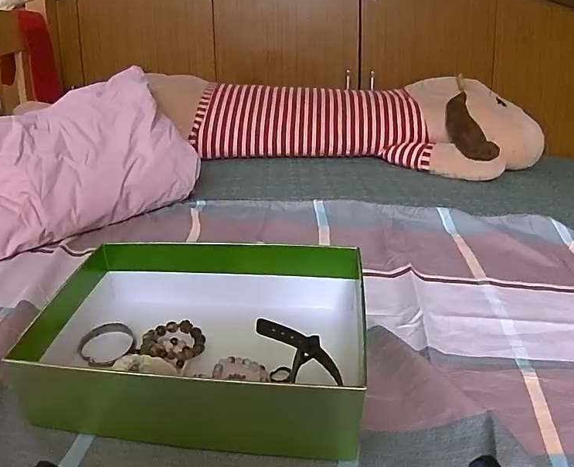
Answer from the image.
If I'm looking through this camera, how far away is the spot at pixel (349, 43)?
Approx. 1200 millimetres.

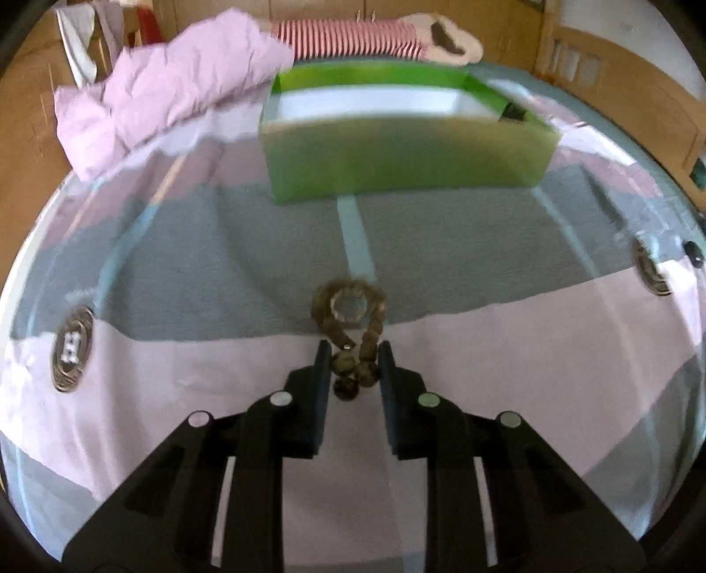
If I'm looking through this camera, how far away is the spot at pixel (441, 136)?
Approx. 177 millimetres.

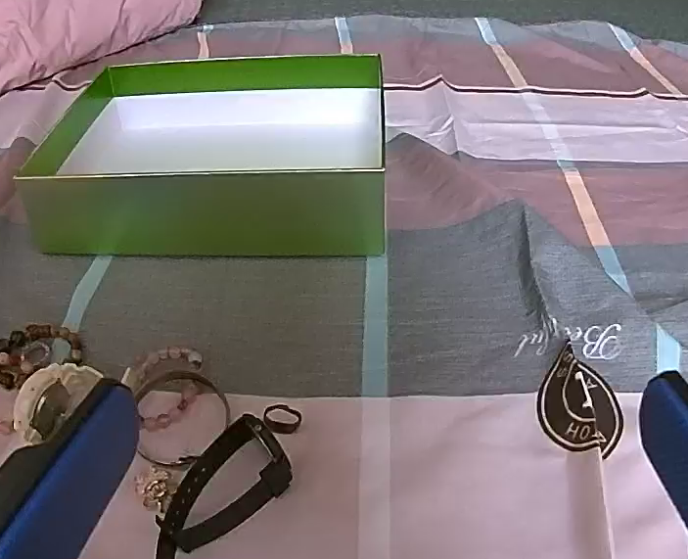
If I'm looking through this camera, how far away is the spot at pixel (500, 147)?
Approx. 537 millimetres.

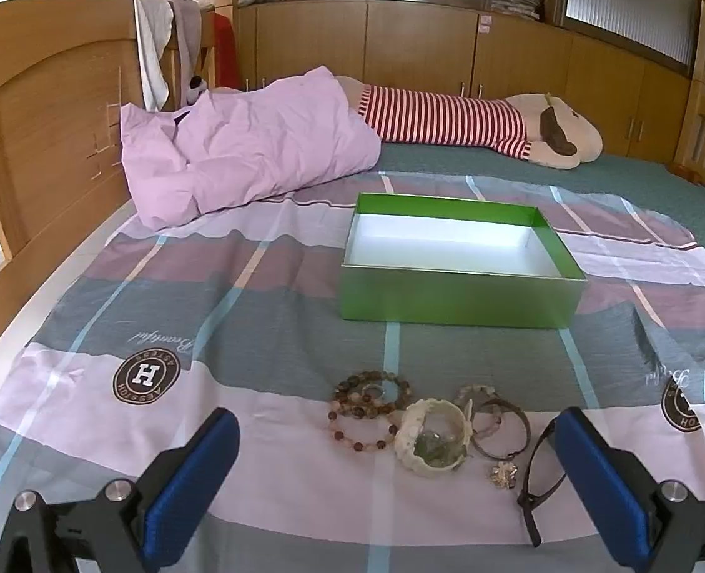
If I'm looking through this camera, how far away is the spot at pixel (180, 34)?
Approx. 723 millimetres.

